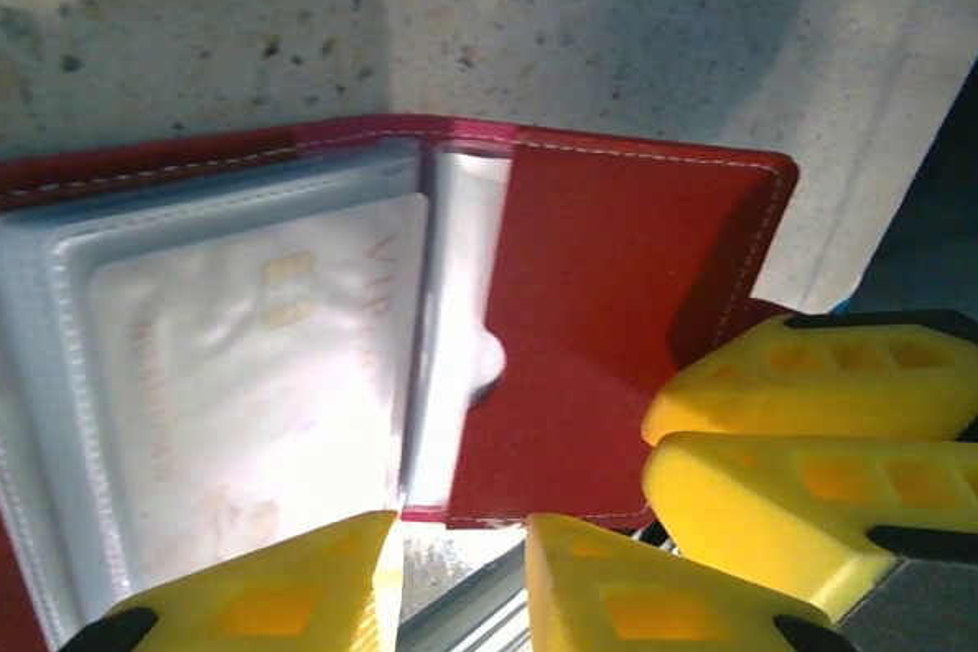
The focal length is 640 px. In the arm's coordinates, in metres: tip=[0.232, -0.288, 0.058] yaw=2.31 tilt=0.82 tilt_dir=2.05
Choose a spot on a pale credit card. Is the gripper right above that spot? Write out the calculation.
Pale credit card: pixel (241, 376)
Spot straight below the gripper: (317, 416)
Offset right in the picture ~ -0.011 m
Offset up in the picture ~ 0.017 m
Picture right, in the arm's axes = (cos(yaw), sin(yaw)) = (cos(2.31), sin(2.31)) = (-0.674, 0.739)
Picture up, in the arm's axes = (-sin(yaw), cos(yaw)) = (-0.739, -0.674)
Move = offset right * picture right + offset up * picture up = -0.011 * (-0.674, 0.739) + 0.017 * (-0.739, -0.674) = (-0.005, -0.020) m
New position = tip + move = (0.232, -0.288) + (-0.005, -0.020) = (0.227, -0.308) m
Distance to move = sqrt((-0.005)**2 + (-0.020)**2) = 0.021 m
Lined up (within 0.02 m)? 0.021 >= 0.02, so no
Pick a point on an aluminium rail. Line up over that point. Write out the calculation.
Aluminium rail: pixel (455, 649)
Spot straight below the gripper: (317, 416)
Offset right in the picture ~ 0.044 m
Offset up in the picture ~ -0.179 m
Picture right, in the arm's axes = (cos(yaw), sin(yaw)) = (cos(2.31), sin(2.31)) = (-0.674, 0.739)
Picture up, in the arm's axes = (-sin(yaw), cos(yaw)) = (-0.739, -0.674)
Move = offset right * picture right + offset up * picture up = 0.044 * (-0.674, 0.739) + (-0.179) * (-0.739, -0.674) = (0.103, 0.153) m
New position = tip + move = (0.232, -0.288) + (0.103, 0.153) = (0.335, -0.135) m
Distance to move = sqrt(0.103**2 + 0.153**2) = 0.184 m
Lined up before moving (within 0.02 m)? 0.184 >= 0.02, so no
